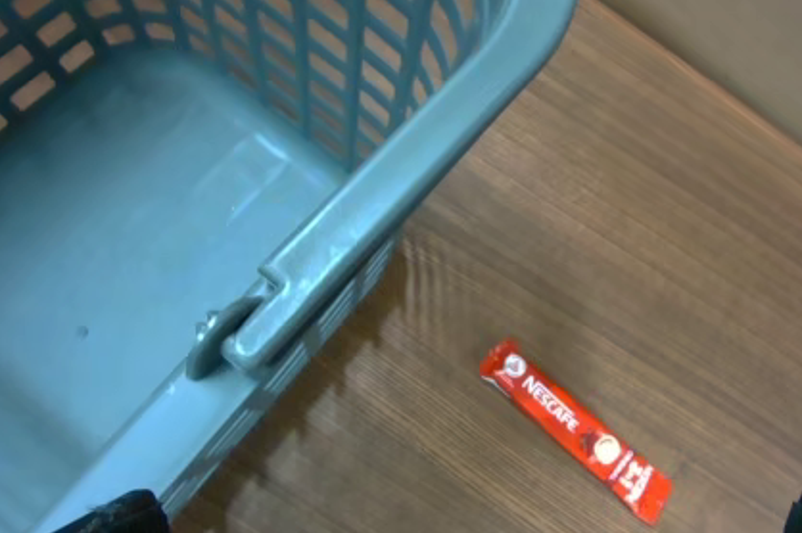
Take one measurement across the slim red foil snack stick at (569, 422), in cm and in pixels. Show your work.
Physical size ≈ 15.5 cm
Edges: (492, 353), (662, 506)
Size in the image = √((662 - 492)² + (506 - 353)²) = 229 px
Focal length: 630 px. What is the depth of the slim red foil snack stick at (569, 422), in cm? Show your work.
Distance = focal length × physical size / size in the image = 630 × 15.5 / 229 = 42.6 cm
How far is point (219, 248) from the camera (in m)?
0.404
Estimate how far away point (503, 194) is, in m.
0.469
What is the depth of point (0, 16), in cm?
33.4
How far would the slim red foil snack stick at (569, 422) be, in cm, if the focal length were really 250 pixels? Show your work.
Distance = focal length × physical size / size in the image = 250 × 15.5 / 229 = 16.9 cm
